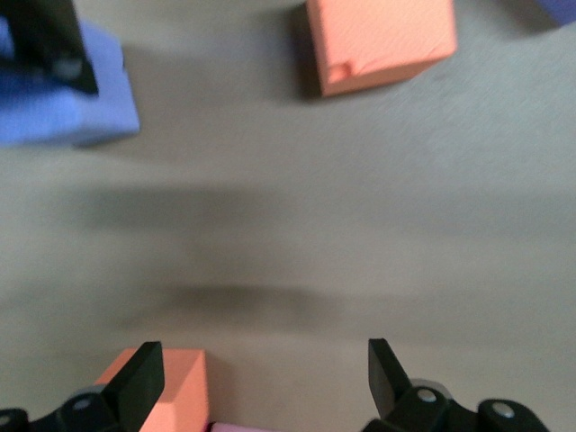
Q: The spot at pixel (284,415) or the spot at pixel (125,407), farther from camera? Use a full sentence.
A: Given the spot at pixel (284,415) and the spot at pixel (125,407), the farther one from the lens is the spot at pixel (284,415).
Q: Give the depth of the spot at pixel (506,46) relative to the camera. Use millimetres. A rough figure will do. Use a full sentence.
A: The z-distance from the camera to the spot at pixel (506,46) is 215 millimetres.
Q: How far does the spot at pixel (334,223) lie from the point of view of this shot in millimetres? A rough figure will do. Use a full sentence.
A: The camera sees the spot at pixel (334,223) at a depth of 242 millimetres.
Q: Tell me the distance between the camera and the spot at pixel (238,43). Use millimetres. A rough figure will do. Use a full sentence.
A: The spot at pixel (238,43) appears at a camera distance of 223 millimetres.
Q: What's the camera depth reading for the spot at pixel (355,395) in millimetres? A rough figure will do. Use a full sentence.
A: Measured from the camera, the spot at pixel (355,395) is 268 millimetres away.
